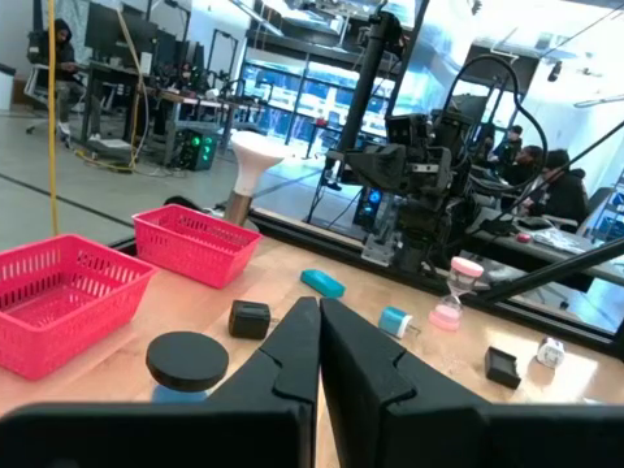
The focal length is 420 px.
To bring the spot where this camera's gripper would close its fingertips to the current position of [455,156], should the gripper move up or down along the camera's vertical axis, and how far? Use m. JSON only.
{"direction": "up", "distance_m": 0.141}

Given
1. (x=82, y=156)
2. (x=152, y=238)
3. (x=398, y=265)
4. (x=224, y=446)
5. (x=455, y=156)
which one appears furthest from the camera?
(x=82, y=156)

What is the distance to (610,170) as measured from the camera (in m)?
4.21

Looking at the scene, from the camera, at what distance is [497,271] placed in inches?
40.62

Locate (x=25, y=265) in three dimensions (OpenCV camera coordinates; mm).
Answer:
(-269, 30, 372)

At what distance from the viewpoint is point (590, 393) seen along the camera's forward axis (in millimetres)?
561

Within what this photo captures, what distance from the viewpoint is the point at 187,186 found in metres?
3.99

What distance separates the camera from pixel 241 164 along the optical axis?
2.243 feet

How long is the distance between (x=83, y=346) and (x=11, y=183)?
324.6 cm

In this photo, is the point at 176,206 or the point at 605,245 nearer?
the point at 176,206

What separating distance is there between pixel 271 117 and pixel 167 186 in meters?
1.32

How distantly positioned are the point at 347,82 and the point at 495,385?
393.4 centimetres

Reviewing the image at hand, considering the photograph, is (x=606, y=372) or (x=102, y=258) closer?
(x=102, y=258)

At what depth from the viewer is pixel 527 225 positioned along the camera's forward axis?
1.27m

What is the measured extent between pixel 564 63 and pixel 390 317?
4441mm

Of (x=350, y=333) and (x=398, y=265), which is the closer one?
(x=350, y=333)

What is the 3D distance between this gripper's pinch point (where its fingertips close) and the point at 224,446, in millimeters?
75

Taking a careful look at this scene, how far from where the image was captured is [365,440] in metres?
0.07

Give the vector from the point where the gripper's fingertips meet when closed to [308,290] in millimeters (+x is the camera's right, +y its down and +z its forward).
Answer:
(-7, 61, 497)

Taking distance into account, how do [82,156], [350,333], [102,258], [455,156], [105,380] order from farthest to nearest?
[82,156] > [455,156] > [102,258] > [105,380] > [350,333]

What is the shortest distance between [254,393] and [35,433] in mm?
30

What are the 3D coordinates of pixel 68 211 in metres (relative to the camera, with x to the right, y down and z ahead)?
(-1.643, -0.154, 2.705)

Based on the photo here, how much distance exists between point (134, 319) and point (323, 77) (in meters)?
4.07

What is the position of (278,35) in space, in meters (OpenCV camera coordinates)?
(-0.334, -1.957, 4.153)

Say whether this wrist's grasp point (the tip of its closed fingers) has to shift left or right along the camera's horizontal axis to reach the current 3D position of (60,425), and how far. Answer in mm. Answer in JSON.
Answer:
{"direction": "left", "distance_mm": 23}

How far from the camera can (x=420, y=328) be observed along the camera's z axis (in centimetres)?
59.7

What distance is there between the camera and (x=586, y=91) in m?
4.03
